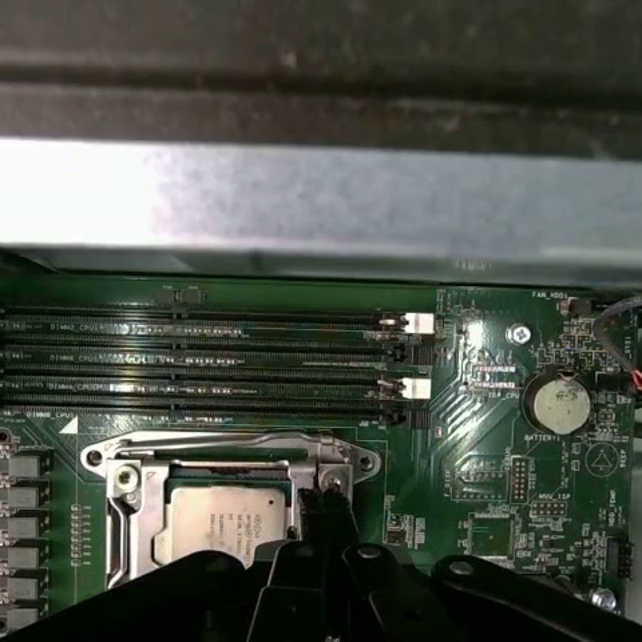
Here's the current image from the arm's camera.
The breadth of the coin battery is about 0.022 m.
From the cpu cover at (x=230, y=452) to the coin battery at (x=562, y=401) it is 0.115 m.
